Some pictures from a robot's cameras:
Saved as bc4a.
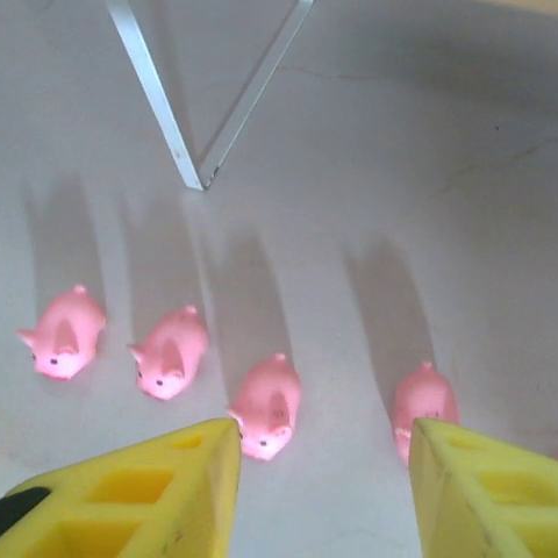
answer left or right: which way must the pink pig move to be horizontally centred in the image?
Right
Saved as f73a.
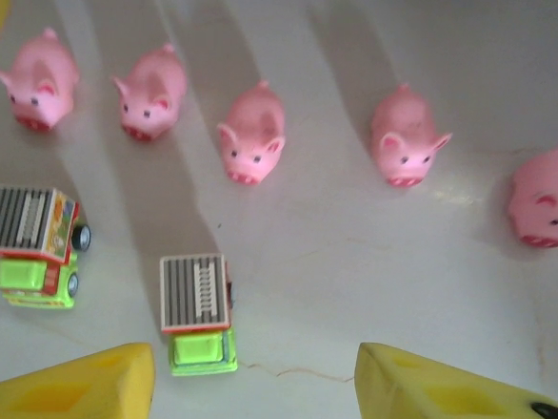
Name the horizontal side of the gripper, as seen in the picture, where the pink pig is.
Left
